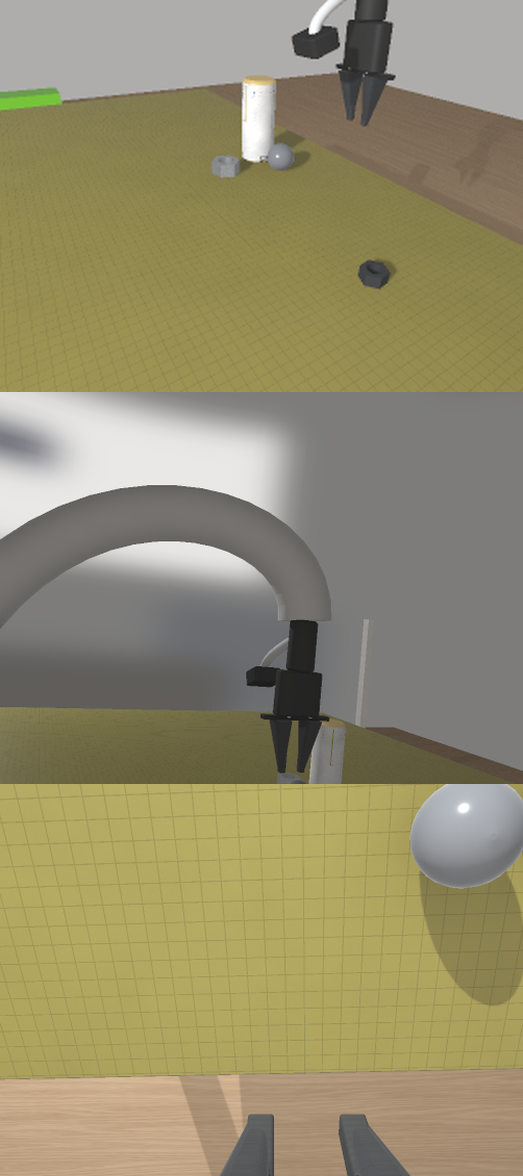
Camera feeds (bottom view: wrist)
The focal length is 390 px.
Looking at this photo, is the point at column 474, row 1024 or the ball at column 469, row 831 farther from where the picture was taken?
The point at column 474, row 1024.
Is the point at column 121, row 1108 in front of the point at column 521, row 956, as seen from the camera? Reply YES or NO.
NO.
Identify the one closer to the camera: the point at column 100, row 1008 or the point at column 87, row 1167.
The point at column 100, row 1008.
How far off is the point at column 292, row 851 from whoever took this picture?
17.8 cm.
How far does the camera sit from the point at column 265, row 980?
20.4 cm.
